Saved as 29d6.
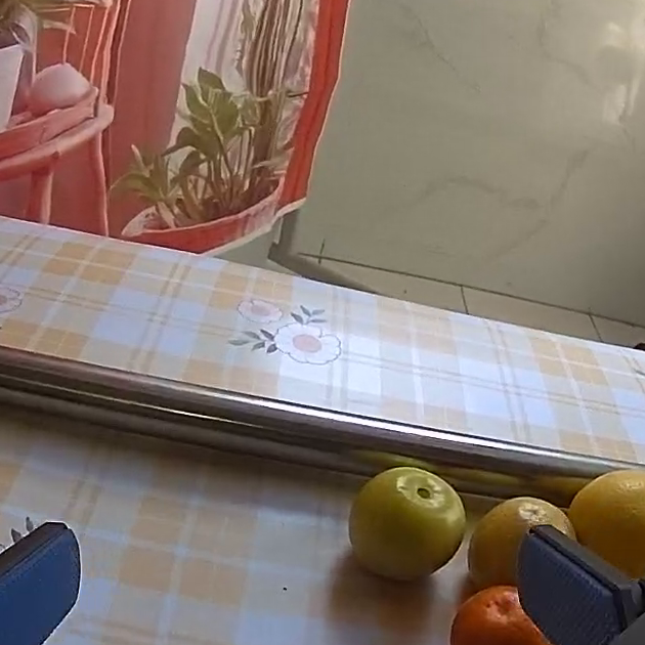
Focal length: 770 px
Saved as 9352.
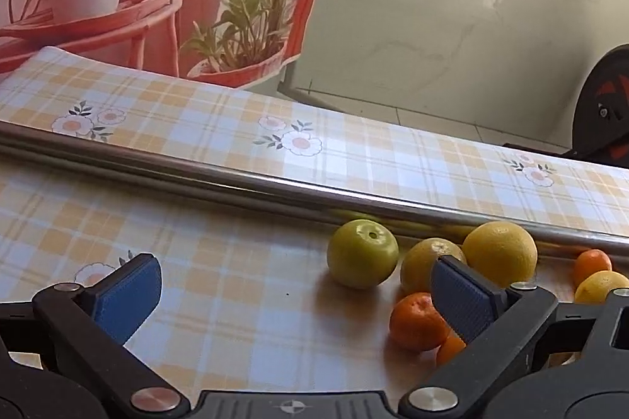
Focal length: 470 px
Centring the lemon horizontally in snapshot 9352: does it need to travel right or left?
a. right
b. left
b.
